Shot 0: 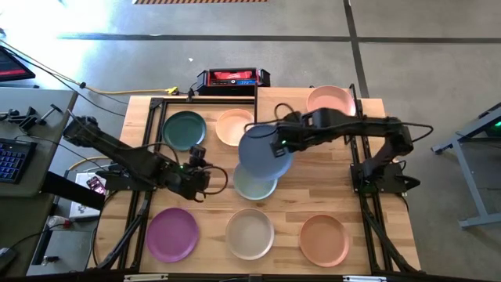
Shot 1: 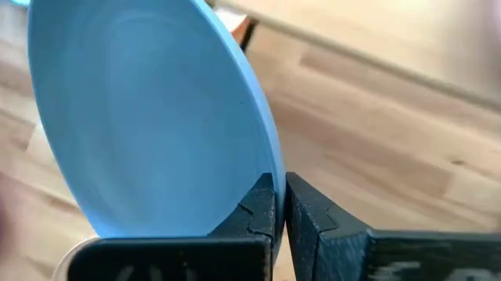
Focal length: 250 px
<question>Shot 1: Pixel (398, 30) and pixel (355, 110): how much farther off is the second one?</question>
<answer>147 mm</answer>
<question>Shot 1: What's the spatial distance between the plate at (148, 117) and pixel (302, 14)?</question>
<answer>143 mm</answer>
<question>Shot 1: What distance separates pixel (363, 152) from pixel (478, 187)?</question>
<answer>154 mm</answer>
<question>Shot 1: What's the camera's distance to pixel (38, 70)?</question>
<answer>164 mm</answer>
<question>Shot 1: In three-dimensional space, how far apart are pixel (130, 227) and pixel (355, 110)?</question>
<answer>297 mm</answer>
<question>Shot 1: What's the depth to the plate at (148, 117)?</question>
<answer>156 mm</answer>
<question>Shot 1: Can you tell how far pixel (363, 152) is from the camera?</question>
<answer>343 mm</answer>
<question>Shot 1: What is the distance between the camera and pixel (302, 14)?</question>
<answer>204 mm</answer>
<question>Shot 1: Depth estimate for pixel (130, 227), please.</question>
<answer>183 mm</answer>
